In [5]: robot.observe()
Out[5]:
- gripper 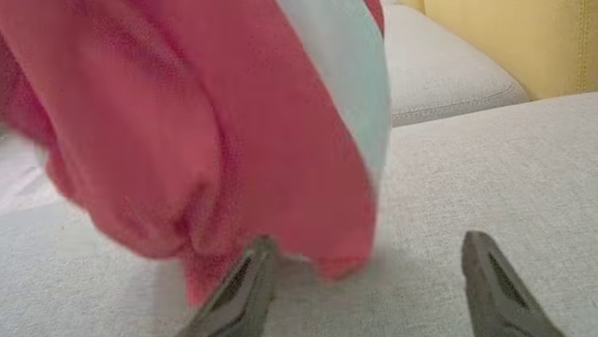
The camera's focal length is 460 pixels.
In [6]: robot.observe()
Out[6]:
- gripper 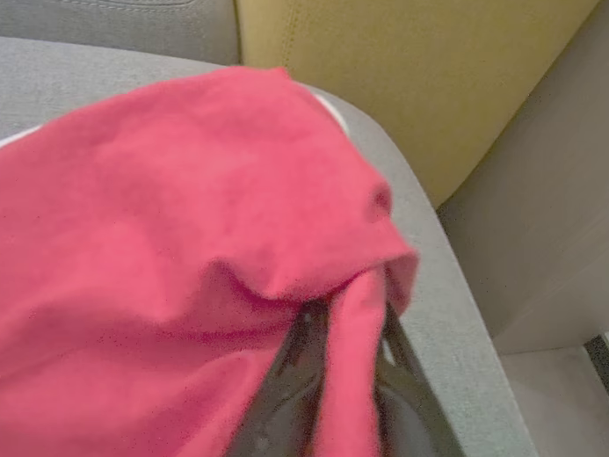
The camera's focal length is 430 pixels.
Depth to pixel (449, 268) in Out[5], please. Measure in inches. 9.8
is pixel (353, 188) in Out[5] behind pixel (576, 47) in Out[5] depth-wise no
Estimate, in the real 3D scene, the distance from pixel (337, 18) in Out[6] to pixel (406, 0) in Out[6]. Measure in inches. 2.3
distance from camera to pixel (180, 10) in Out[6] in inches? 17.0
